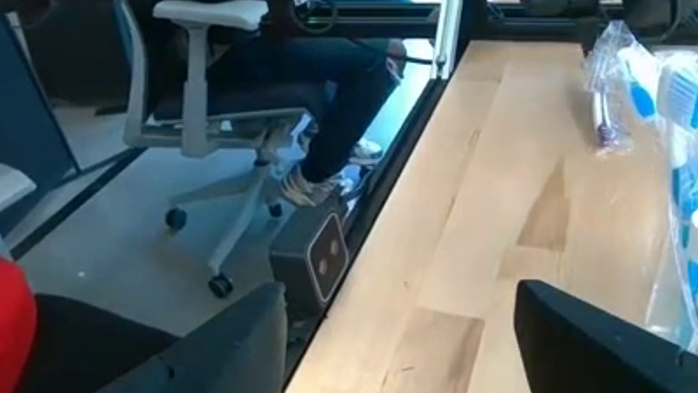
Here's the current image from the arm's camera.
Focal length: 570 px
Depth estimate for point 335,88, please. Round it.
Answer:
about 5 feet
Depth estimate for point 491,357, please. Round it.
Answer:
about 1 foot
Depth estimate for point 232,297, please. Round it.
Answer:
about 5 feet
